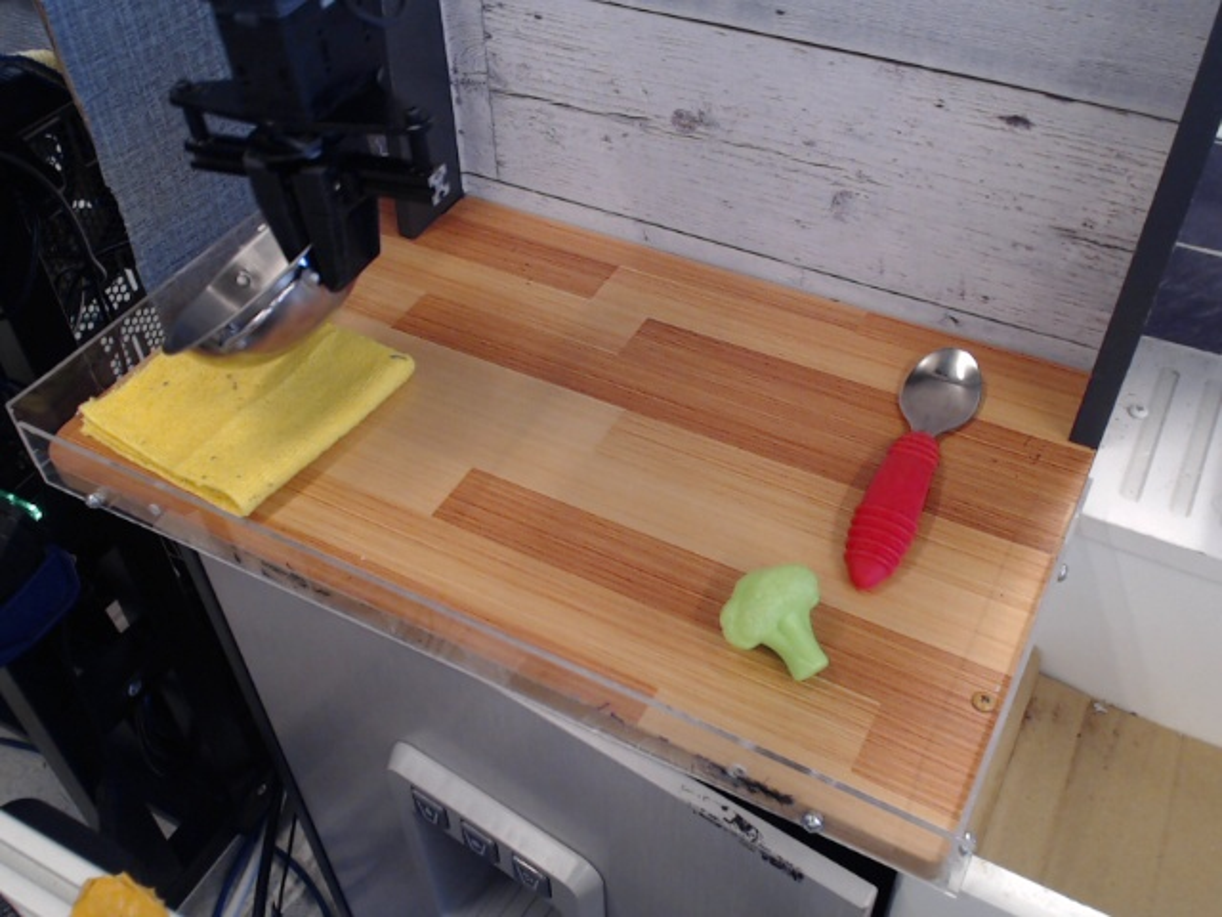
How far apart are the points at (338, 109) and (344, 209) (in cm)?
3.3
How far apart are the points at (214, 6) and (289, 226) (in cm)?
8.2
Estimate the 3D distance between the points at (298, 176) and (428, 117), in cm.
5.9
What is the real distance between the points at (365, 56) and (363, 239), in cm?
6.4
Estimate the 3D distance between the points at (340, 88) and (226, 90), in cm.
4.5
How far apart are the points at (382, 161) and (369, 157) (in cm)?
0.6
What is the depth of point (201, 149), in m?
0.41
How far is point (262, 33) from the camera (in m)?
0.36
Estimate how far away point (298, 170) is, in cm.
40.3
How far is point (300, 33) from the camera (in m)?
0.36
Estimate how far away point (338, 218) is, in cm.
39.8
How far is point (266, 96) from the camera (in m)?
0.38
